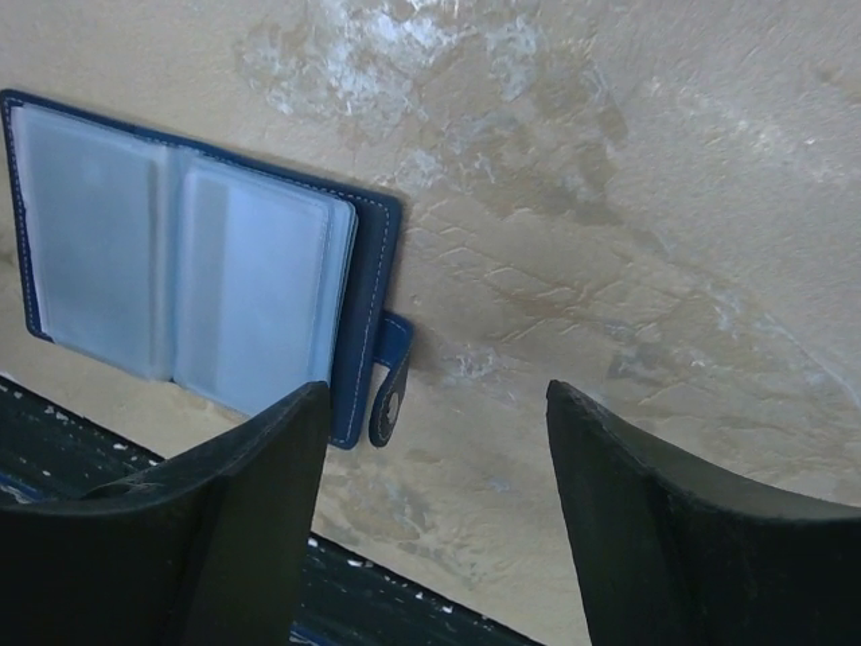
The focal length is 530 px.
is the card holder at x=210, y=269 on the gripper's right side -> No.
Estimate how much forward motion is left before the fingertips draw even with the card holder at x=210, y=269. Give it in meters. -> The card holder at x=210, y=269 lies ahead of the gripper tips, along the gripper axis, by 0.058 m.
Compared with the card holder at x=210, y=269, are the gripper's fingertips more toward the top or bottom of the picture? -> The gripper's fingertips are nearer the bottom of the picture than the card holder at x=210, y=269.
